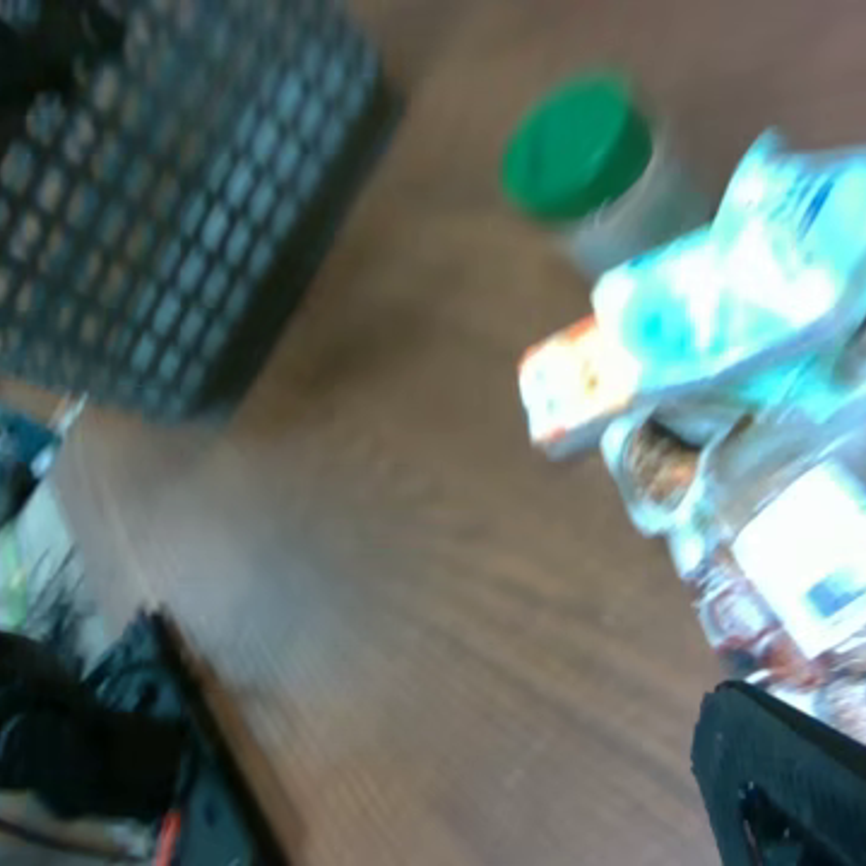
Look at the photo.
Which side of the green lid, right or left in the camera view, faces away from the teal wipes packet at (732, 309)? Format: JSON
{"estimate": "left"}

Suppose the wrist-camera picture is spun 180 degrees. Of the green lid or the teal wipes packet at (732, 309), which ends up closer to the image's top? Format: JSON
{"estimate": "the teal wipes packet"}

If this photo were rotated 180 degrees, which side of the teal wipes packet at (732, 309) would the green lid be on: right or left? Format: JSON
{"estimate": "right"}

